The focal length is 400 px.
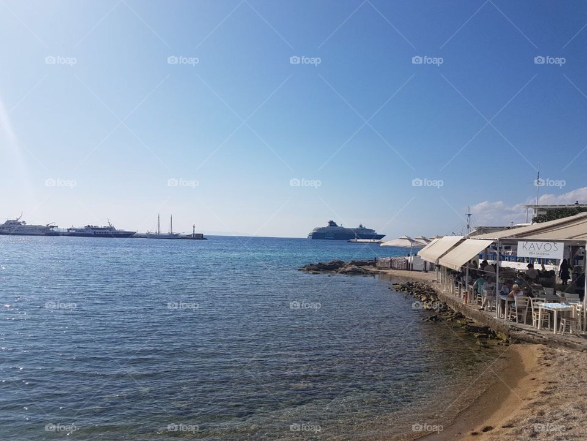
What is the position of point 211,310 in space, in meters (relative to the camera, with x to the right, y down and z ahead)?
(-4.20, 4.60, 20.52)

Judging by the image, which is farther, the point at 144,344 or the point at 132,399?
the point at 144,344

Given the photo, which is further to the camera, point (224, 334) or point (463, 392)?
point (224, 334)

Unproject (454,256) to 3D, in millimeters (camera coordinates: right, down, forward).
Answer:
(6434, 1434, 16000)

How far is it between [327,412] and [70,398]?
588 cm

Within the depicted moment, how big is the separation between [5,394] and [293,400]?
6806mm

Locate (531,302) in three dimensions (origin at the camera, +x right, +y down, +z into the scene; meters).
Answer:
(7.61, 2.63, 12.78)

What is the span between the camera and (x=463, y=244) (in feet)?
53.9

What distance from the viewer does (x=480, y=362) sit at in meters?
11.6

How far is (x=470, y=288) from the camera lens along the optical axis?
18344mm

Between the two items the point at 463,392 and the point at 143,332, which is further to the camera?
the point at 143,332

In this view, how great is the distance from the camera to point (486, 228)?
121 feet

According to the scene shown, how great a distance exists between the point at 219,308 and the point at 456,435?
1537 cm

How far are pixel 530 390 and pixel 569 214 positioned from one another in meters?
31.7

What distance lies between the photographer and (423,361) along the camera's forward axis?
470 inches

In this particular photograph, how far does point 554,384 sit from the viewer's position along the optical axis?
8773 mm

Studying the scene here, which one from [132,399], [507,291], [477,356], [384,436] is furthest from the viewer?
[507,291]

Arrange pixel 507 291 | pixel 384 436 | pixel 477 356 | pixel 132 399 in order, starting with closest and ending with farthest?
1. pixel 384 436
2. pixel 132 399
3. pixel 477 356
4. pixel 507 291

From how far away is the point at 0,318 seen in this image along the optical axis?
17.4 m

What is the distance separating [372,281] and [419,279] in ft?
13.9

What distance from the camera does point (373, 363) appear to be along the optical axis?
11.8 m

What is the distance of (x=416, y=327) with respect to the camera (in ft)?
54.7

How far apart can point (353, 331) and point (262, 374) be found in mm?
6140
